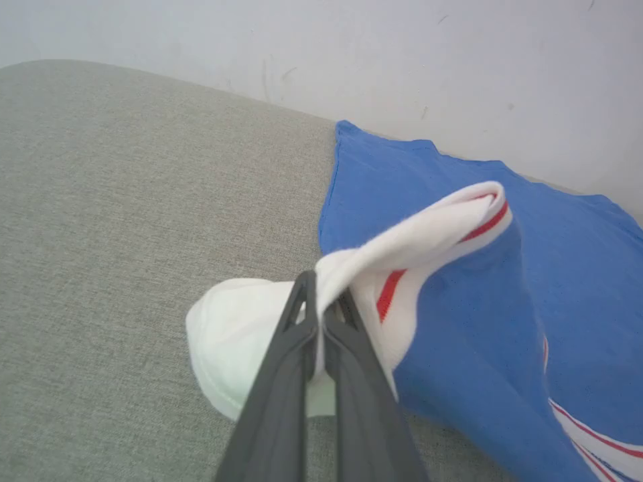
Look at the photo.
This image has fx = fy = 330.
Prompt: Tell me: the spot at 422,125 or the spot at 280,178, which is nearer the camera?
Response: The spot at 280,178

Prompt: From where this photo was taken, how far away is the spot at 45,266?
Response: 17.9 centimeters

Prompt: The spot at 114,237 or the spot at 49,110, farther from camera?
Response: The spot at 49,110

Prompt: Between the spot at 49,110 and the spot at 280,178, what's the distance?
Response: 21.9 centimeters

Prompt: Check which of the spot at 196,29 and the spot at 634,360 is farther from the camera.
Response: The spot at 196,29

